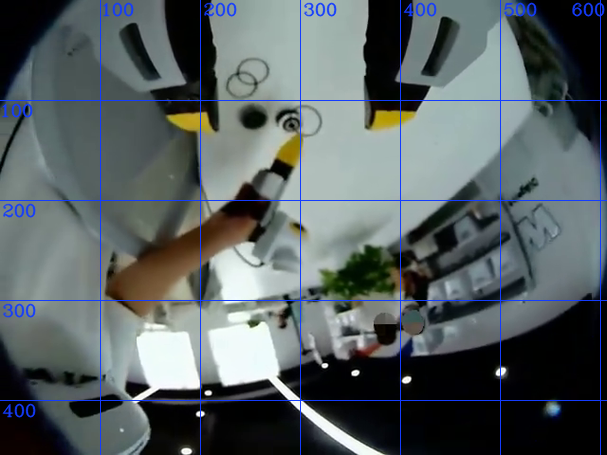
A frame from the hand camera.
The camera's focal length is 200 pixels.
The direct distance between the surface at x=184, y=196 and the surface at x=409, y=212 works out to 0.937 meters.
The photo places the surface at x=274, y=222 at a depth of 0.287 meters.
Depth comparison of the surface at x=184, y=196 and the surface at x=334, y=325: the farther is the surface at x=334, y=325.
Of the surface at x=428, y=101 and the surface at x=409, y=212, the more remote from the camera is the surface at x=409, y=212.
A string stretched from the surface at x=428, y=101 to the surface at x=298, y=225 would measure 0.390 meters.
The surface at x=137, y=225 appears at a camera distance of 0.231 meters.
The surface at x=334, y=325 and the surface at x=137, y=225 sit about 4.758 meters from each other.
